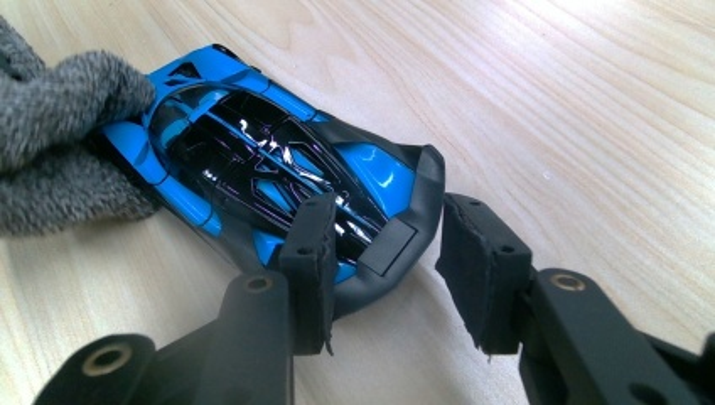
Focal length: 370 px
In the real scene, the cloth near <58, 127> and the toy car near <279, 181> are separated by 7.5 centimetres, point to point.
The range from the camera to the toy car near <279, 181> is 11.5 centimetres.
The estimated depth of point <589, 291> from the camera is 6.4 centimetres.
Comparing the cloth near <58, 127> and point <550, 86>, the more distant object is point <550, 86>.
